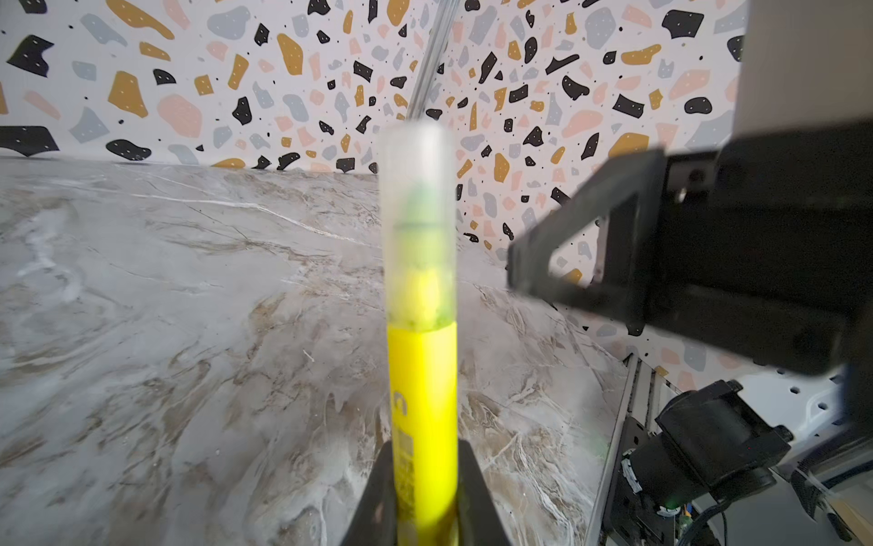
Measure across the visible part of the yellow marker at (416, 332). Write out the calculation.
Actual size ≈ 1.5 cm
Endpoints: (387, 333), (456, 332)
Size in the image = √((456 - 387)² + (333 - 332)²) = 69 px
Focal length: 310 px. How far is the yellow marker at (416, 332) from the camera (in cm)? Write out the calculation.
Depth = focal length × actual size / size in the image = 310 × 1.5 / 69 = 6.7 cm
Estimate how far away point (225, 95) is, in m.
0.513
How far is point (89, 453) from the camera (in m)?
0.206
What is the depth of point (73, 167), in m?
0.391
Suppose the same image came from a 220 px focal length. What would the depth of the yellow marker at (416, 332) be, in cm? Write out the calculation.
Depth = focal length × actual size / size in the image = 220 × 1.5 / 69 = 4.8 cm
